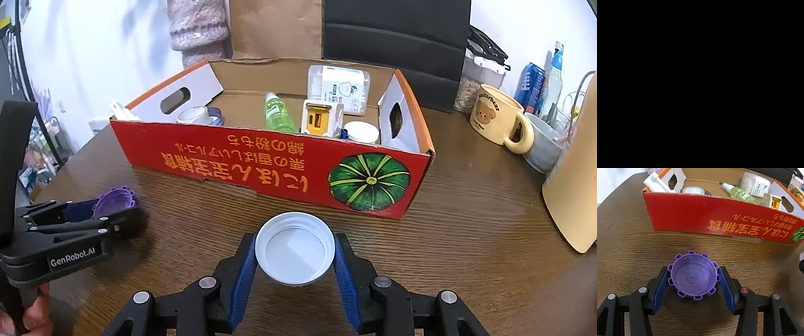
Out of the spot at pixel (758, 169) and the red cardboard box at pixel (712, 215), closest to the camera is the red cardboard box at pixel (712, 215).
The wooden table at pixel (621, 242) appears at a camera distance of 15cm.
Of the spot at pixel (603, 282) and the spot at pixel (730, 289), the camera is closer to the spot at pixel (730, 289).
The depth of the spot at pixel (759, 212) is 13cm.
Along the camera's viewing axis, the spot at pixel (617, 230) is 16cm out.
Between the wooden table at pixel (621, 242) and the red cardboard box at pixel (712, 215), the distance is 15cm.
